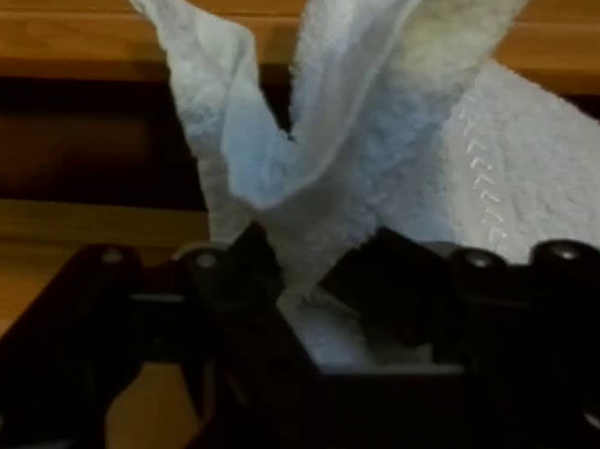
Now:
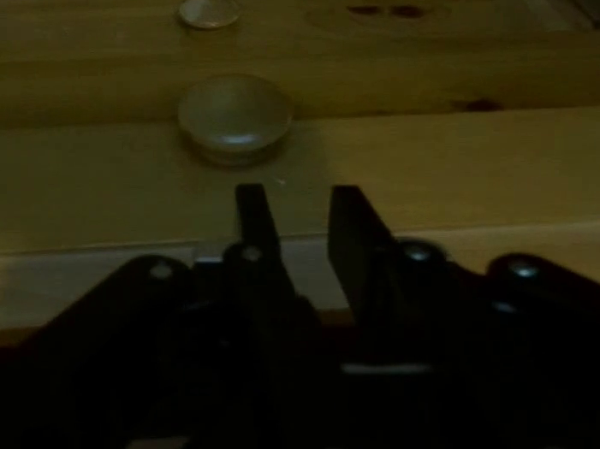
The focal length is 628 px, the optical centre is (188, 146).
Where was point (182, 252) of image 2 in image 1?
[251, 19]
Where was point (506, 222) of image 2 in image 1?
[539, 20]
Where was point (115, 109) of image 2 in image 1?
out of view
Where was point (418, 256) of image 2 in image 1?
on the gripper
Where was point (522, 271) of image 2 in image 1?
on the gripper
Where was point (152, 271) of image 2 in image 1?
on the gripper
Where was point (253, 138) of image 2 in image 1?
out of view
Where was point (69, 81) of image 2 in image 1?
out of view
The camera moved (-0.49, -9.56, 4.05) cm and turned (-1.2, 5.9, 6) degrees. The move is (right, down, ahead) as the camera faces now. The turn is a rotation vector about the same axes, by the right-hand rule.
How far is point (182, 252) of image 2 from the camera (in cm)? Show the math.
Match in image 1: (251, 19)
Lens distortion: small
Corrected for the turn = (251, 19) rotated by (1.2, -5.9, -6) degrees = (172, 3)
Disparity in y = 3 - 252 = -249 px
Pixels from centre = 3 - 146 = -143 px
Depth = (focal length * move down - pixels from centre * move ahead) / disparity = (628 * (-9.56) - (-143) * 4.05) / (-249) = (-6003.68 - (-579.15)) / (-249) = -5424.53 / (-249) = 21.8 cm
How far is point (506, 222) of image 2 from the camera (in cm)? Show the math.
Match in image 1: (539, 20)
Lens distortion: small
Corrected for the turn = (539, 20) rotated by (1.2, -5.9, -6) degrees = (445, -18)
Disparity in y = -18 - 222 = -240 px
Pixels from centre = -18 - 146 = -164 px
Depth = (focal length * move down - pixels from centre * move ahead) / disparity = (628 * (-9.56) - (-164) * 4.05) / (-240) = (-6003.68 - (-664.2)) / (-240) = -5339.48 / (-240) = 22.2 cm
